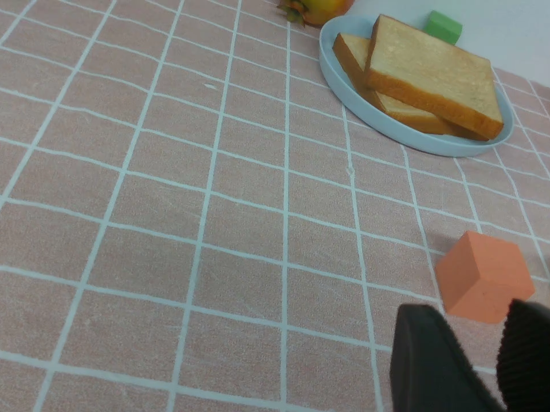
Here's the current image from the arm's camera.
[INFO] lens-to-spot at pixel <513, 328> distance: 0.112 m.
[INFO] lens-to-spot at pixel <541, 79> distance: 0.588 m.
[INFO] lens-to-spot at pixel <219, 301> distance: 0.280 m.
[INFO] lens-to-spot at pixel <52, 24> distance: 0.404 m.
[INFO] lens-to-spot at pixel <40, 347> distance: 0.222 m.
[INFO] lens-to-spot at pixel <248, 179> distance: 0.370 m.
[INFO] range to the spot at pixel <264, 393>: 0.252 m.
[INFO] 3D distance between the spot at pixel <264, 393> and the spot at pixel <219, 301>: 0.055 m.
